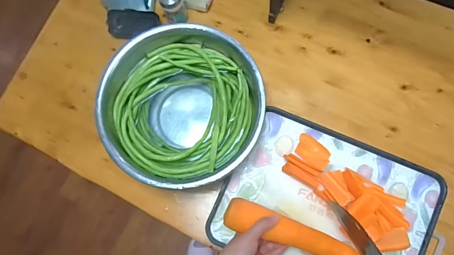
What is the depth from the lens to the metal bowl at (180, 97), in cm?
62.1
